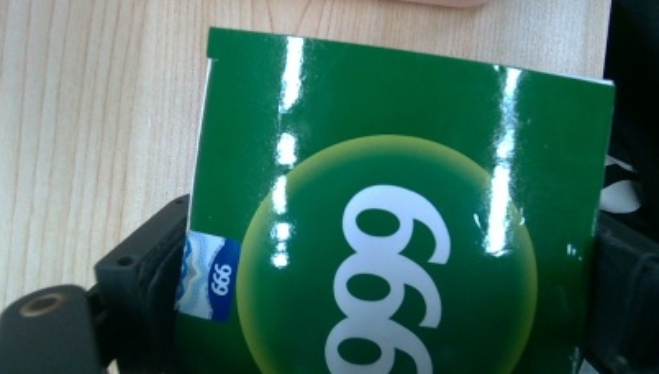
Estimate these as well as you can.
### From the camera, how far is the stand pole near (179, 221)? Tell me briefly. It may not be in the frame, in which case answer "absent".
absent

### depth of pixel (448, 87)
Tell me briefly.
I'd say 6.0 cm.

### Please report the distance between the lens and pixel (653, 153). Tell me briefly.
Maybe 19.4 cm.

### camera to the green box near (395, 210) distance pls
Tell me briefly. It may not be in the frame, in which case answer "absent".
Looks like 6.2 cm.

